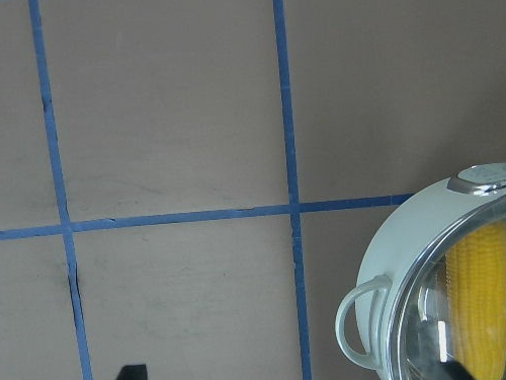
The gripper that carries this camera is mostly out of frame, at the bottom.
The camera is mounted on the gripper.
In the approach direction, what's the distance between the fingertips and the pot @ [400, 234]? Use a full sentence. Along the gripper's pointing direction, the pot @ [400, 234] lies ahead of the fingertips by 23.7 centimeters.
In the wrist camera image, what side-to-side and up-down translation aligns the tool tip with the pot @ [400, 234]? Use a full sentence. To aim the arm at the pot @ [400, 234], jog it 11.4 centimeters to the right and 0.8 centimeters up.
